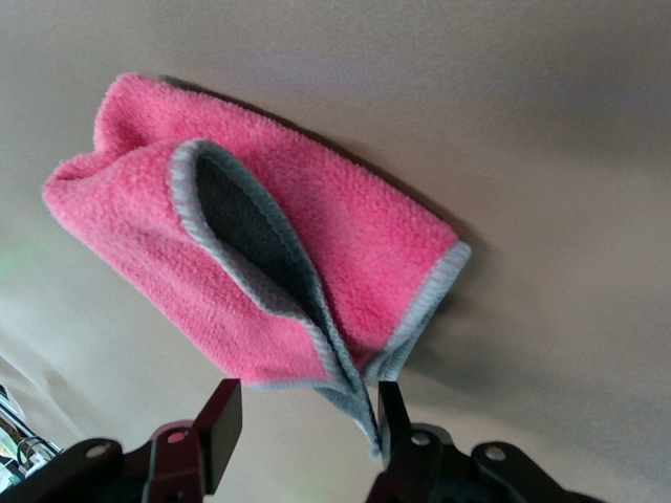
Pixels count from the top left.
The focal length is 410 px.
the towel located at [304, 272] fingertip range ... 2.5 inches
